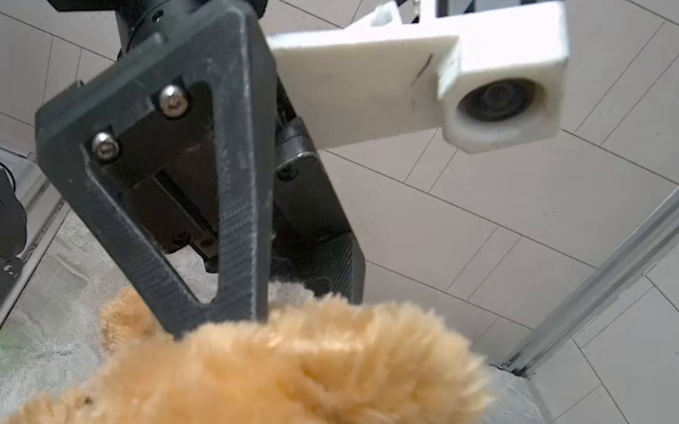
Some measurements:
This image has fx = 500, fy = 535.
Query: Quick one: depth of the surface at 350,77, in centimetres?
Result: Approximately 16.6 centimetres.
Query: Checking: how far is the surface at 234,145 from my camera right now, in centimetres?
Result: Approximately 11.5 centimetres.
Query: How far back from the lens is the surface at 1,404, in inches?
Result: Approximately 13.9 inches.
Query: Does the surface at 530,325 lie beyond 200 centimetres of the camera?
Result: No.
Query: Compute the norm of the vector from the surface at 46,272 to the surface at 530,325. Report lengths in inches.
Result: Approximately 28.4 inches.
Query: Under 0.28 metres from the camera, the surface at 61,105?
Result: Yes.
